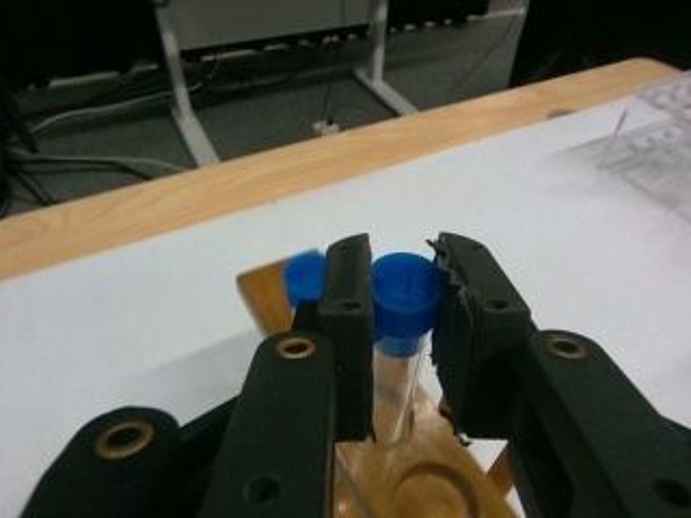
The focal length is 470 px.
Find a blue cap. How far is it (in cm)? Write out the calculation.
Position in the image: (407, 296)
Edges: (405, 253), (405, 355)
Size in pixels = 355 − 253 = 102 px
Physical size ≈ 2.1 cm
Depth = focal length × physical size ÷ size in pixels = 470 × 2.1 ÷ 102 = 9.7 cm
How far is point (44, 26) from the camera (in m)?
1.661
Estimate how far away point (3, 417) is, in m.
0.225
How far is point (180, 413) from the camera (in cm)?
23.1
